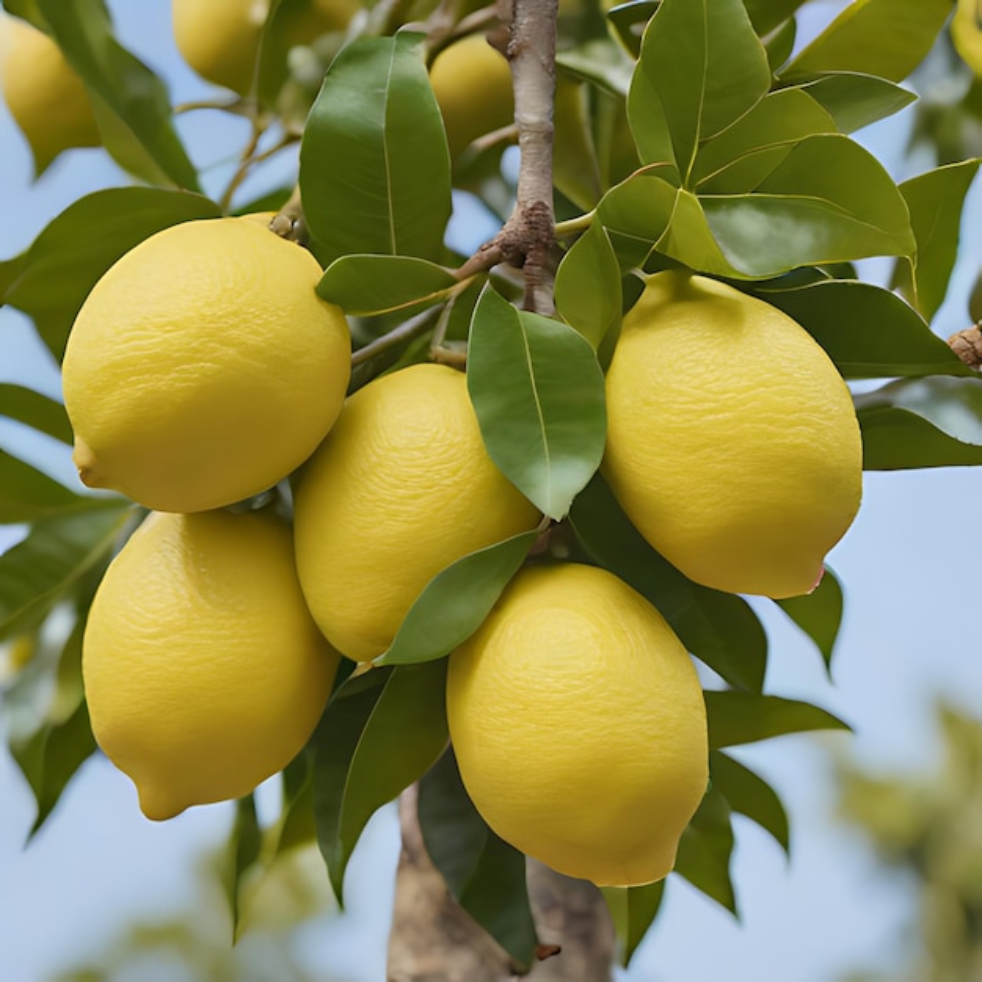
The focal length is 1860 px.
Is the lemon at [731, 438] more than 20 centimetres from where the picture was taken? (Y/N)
Y.
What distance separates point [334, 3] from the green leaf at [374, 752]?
25.9 centimetres.
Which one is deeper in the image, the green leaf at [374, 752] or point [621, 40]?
Point [621, 40].
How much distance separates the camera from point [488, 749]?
43.2 centimetres.
